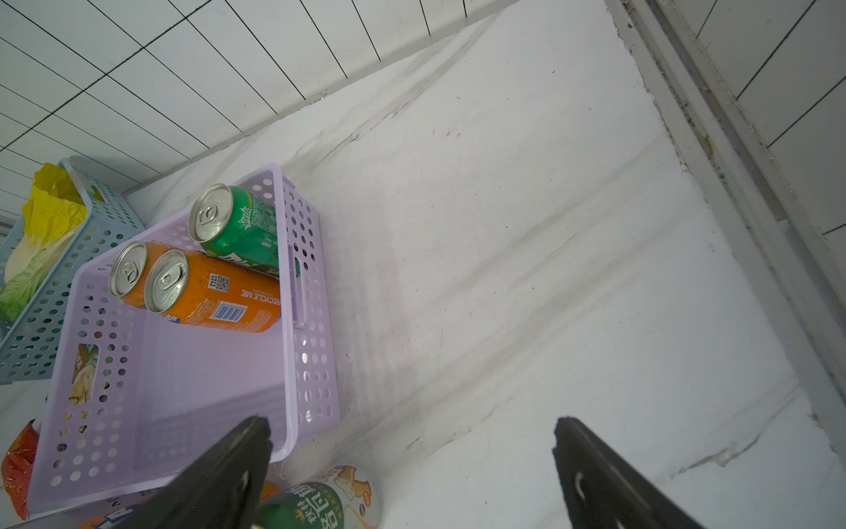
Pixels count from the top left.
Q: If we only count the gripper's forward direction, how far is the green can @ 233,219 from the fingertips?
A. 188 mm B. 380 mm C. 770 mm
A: A.
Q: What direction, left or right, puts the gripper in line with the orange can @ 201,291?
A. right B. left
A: B.
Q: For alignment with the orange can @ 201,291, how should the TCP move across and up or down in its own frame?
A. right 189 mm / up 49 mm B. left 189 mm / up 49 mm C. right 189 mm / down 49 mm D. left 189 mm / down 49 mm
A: D.
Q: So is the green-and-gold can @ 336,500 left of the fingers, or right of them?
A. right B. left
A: B.
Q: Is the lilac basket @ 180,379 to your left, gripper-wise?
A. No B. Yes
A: B.
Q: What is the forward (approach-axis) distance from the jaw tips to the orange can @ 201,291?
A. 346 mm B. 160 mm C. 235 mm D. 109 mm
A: B.
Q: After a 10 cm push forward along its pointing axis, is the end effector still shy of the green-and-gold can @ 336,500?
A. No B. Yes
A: A.
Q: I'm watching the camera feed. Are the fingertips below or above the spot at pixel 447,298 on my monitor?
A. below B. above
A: A.
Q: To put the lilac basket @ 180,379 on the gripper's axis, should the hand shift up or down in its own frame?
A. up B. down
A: B.
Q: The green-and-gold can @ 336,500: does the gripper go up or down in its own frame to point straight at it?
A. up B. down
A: B.
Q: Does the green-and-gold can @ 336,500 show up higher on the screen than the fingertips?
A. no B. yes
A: A.
